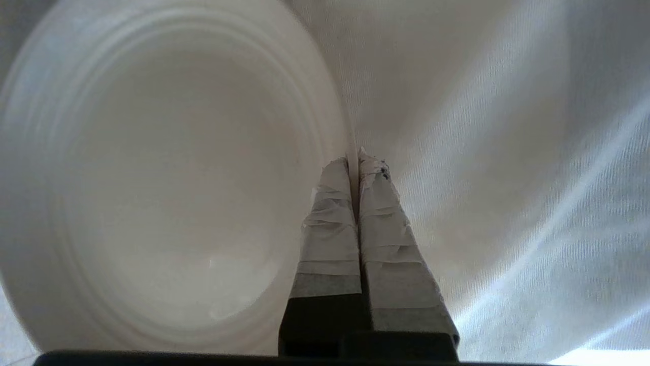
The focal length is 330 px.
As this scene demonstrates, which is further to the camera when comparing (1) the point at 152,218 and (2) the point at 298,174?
(1) the point at 152,218

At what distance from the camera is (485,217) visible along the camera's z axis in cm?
12.9

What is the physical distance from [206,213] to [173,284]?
0.047 metres

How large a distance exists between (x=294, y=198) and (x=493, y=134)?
0.091 meters

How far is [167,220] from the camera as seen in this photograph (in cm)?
18.2

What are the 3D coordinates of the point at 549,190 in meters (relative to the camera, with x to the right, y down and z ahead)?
(0.081, 0.002, 0.119)

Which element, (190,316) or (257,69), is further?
(190,316)

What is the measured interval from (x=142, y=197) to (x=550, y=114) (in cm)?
19.7

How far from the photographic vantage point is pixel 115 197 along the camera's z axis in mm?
185

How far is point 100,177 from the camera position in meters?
0.184

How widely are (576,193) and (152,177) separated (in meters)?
0.197

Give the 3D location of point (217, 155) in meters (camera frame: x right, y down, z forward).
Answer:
(-0.057, -0.015, 0.170)

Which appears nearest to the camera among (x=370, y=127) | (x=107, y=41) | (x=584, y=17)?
(x=584, y=17)

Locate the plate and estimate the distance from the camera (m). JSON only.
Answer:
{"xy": [162, 183], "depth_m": 0.180}

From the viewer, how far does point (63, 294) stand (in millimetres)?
177

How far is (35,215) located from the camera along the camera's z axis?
17.8cm

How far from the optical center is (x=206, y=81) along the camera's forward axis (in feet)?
0.536

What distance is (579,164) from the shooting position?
115 millimetres
